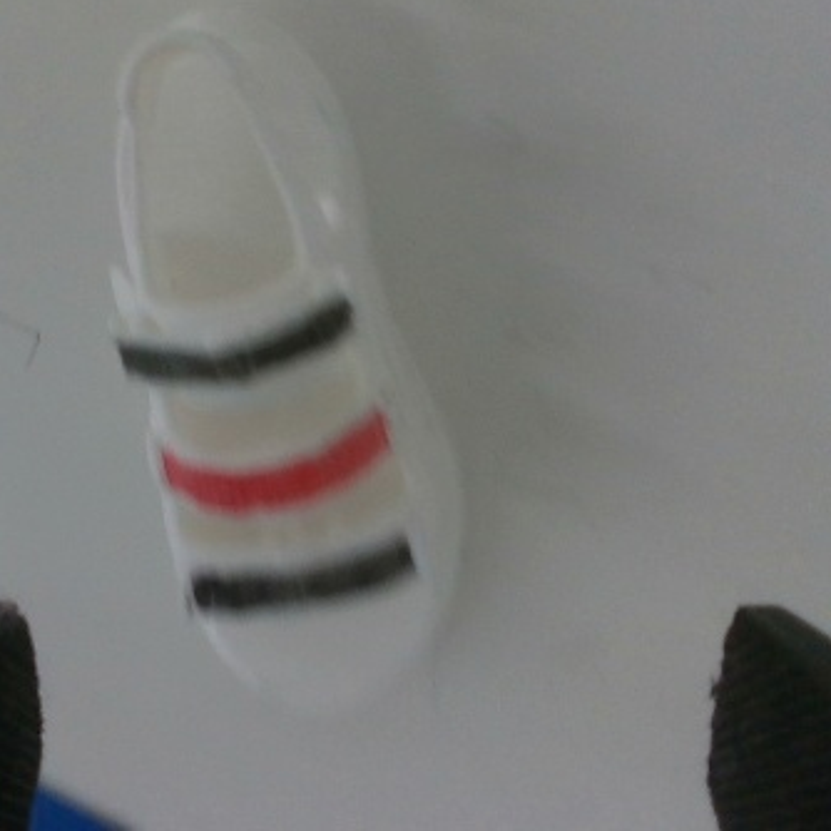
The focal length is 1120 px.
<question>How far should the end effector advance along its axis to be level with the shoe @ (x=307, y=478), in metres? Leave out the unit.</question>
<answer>0.086</answer>
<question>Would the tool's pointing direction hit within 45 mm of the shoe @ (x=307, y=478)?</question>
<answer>yes</answer>
